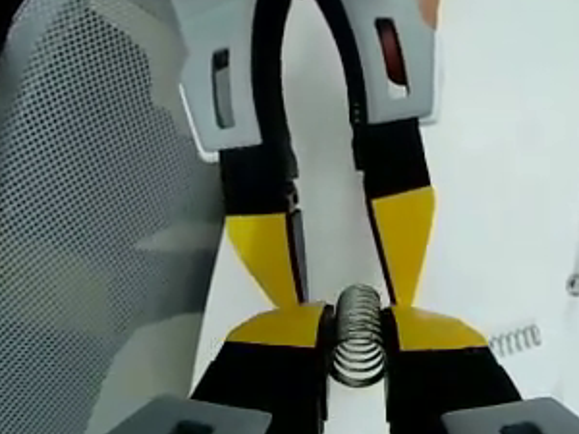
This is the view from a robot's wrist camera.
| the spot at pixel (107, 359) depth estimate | 0.28 meters |
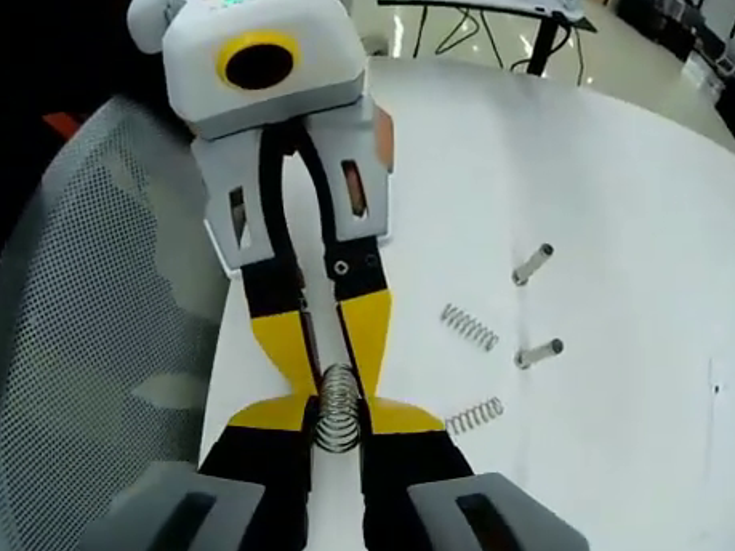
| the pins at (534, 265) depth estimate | 0.26 meters |
